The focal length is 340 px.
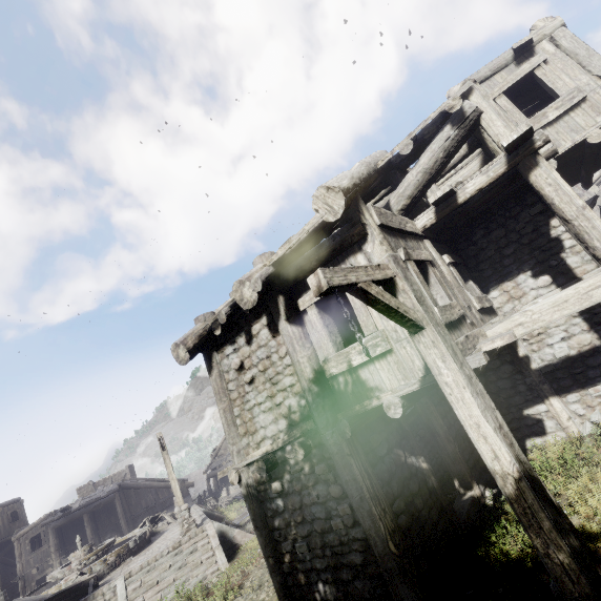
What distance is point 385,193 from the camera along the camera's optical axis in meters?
11.9

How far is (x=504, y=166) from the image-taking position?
614 centimetres

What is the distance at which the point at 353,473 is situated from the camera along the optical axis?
18.0ft

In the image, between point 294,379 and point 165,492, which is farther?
point 165,492

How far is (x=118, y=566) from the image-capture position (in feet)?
56.3

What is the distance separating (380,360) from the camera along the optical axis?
5385 mm

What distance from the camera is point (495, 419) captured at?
3341 millimetres

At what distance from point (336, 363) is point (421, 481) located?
118 inches

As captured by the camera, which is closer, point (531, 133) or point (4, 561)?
point (531, 133)

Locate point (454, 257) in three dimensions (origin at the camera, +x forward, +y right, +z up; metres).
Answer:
(7.89, 3.68, 1.02)

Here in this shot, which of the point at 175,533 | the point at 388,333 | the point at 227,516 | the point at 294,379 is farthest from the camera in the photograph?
the point at 227,516

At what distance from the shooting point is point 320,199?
510 centimetres

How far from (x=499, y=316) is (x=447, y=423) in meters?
2.88

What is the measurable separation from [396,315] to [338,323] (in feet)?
28.1

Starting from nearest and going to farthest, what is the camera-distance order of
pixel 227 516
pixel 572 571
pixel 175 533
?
pixel 572 571, pixel 175 533, pixel 227 516

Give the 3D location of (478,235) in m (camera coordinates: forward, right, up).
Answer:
(8.53, 4.62, 1.68)

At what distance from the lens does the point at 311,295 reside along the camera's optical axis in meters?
6.14

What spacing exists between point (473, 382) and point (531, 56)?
8719 mm

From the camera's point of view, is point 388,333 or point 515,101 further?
point 515,101

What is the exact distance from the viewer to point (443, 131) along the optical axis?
6.73 metres

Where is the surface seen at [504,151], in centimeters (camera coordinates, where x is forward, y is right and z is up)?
(614, 387, 281)

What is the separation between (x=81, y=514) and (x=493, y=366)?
110 ft

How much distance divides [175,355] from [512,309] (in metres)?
8.06
